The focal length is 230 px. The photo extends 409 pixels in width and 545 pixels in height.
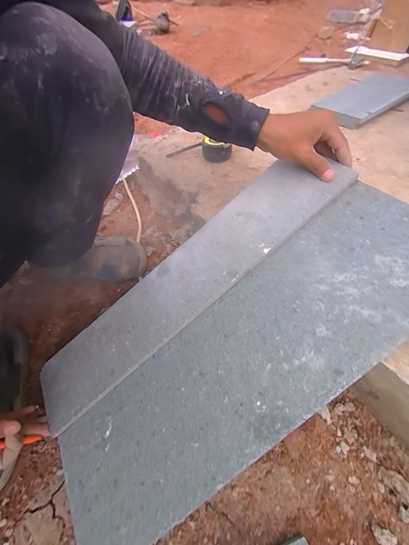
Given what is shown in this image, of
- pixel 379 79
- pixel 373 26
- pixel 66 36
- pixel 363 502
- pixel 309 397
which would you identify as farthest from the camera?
pixel 373 26

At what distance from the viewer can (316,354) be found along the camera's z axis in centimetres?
27.1

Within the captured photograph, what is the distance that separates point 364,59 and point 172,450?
4.399 feet

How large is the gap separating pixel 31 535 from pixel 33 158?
18.44 inches

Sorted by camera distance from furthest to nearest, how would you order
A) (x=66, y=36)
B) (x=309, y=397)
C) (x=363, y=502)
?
1. (x=363, y=502)
2. (x=309, y=397)
3. (x=66, y=36)

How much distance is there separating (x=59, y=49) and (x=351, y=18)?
2.21 m

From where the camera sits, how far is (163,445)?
0.971 feet

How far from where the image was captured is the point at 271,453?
329 millimetres

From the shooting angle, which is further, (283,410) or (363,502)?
(363,502)

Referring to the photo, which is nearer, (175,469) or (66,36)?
(66,36)

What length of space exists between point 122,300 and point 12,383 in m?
0.24

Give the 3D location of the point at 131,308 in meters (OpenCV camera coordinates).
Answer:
(-0.122, 0.060, 0.385)

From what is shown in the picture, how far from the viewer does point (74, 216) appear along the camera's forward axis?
314 mm

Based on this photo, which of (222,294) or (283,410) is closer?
(283,410)

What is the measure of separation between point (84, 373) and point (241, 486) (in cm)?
28.3

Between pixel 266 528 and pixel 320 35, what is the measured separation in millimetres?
2051

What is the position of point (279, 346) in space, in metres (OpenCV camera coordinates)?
(0.093, 0.093, 0.289)

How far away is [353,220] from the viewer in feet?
1.03

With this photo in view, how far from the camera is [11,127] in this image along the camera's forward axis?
20.3 centimetres

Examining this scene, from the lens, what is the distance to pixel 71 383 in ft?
1.23

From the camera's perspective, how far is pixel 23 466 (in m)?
0.35

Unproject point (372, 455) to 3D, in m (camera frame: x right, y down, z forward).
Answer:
(0.233, 0.252, 0.319)

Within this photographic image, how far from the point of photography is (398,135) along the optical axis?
559 millimetres
